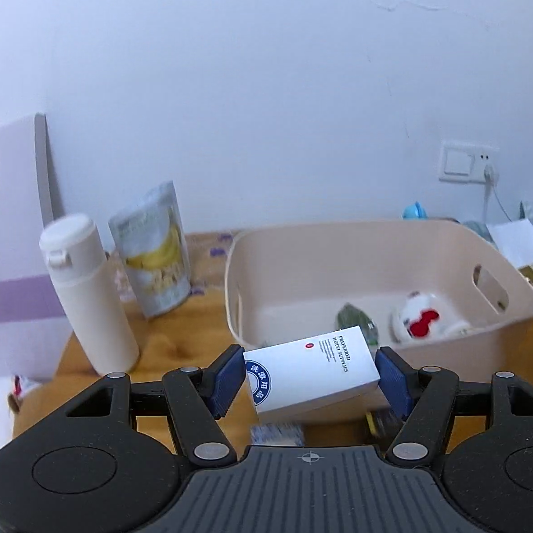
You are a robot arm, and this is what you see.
the white box located at (293, 379) length estimate:
5.5 cm
camera depth of the white bottle located at (70, 243):
24.1 cm
